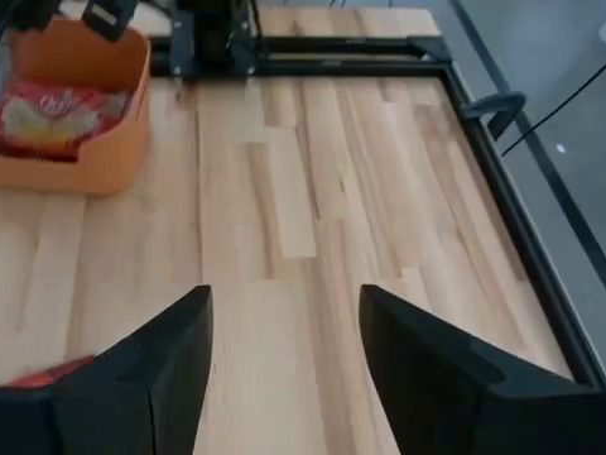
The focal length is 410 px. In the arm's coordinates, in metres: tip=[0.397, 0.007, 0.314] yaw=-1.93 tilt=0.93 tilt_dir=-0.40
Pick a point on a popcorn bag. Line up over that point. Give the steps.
Popcorn bag: at (59, 140)
Going straight down, the gripper lands at: (240, 434)
Error right in the image: about -0.213 m
Error up in the image: about 0.284 m
Image right, in the arm's axes = (cos(yaw), sin(yaw)) = (cos(-1.93), sin(-1.93)) = (-0.352, -0.936)
Image up, in the arm's axes = (-sin(yaw), cos(yaw)) = (0.936, -0.352)
Move = error right * image right + error up * image up = -0.213 * (-0.352, -0.936) + 0.284 * (0.936, -0.352) = (0.341, 0.099) m
Goal = tip + move = (0.397, 0.007) + (0.341, 0.099) = (0.738, 0.106) m
Distance to move = sqrt(0.341^2 + 0.099^2) = 0.355 m
Lined up to begin with (within 0.02 m)? 0.355 >= 0.02, so no
